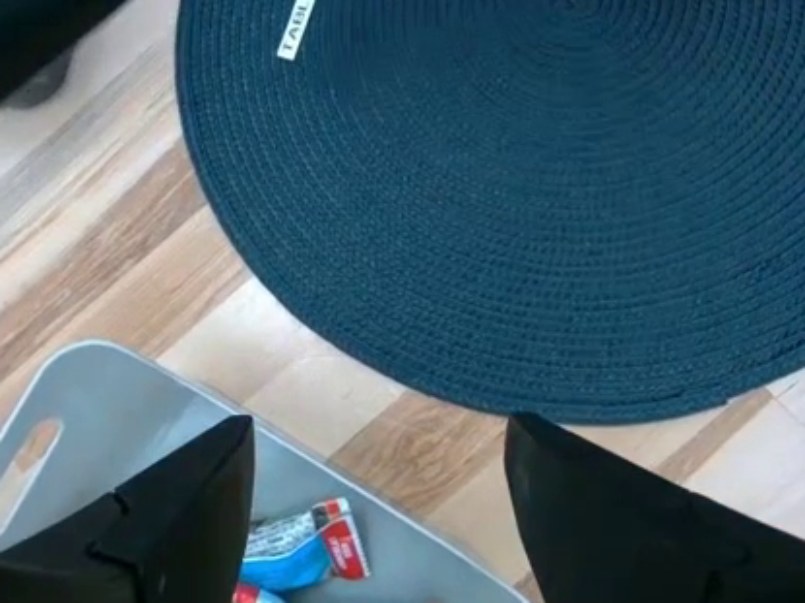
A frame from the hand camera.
Must the jaws be moved left so they line up with the white bin seen at <70, 437>? Yes
How far in the gripper's pointing direction does the white bin seen at <70, 437> lie beyond the fingertips? I'd say 12.7 centimeters.
